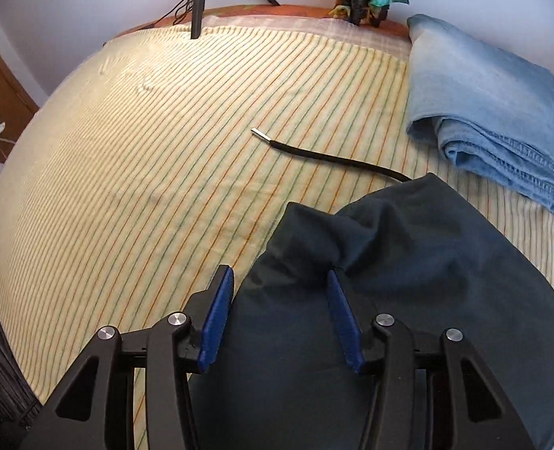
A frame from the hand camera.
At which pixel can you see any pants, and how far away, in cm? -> (415,277), 11 centimetres
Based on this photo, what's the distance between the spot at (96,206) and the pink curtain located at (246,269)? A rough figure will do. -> No pink curtain in view, so I can't say.
